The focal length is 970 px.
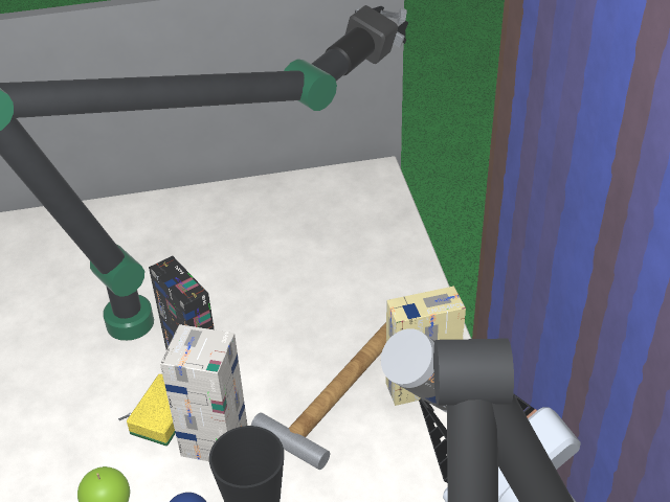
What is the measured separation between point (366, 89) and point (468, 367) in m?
0.864

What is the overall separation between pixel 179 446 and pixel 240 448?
0.371 ft

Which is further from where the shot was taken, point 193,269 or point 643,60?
point 193,269

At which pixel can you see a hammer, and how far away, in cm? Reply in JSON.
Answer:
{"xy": [322, 406], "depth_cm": 128.4}

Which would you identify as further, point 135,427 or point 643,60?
point 135,427

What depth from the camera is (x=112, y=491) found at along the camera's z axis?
1157mm

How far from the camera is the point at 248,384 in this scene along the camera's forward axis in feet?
4.417

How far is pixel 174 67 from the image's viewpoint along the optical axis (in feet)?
5.041

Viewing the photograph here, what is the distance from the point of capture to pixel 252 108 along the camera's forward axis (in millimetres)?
1615

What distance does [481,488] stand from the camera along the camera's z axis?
34.73 inches

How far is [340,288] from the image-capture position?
4.877 feet

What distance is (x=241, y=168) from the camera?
5.550ft

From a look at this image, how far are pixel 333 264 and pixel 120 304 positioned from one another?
0.344 m

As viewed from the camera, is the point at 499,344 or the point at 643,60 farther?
the point at 643,60

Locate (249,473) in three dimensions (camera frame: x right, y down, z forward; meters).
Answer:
(-0.106, 0.276, 1.196)

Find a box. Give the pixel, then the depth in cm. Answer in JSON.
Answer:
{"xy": [203, 388], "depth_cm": 114.8}

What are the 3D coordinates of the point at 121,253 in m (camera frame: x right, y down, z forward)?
(-0.298, 0.004, 1.341)

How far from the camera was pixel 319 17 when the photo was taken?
1530 mm

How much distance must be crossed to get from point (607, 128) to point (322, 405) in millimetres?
524
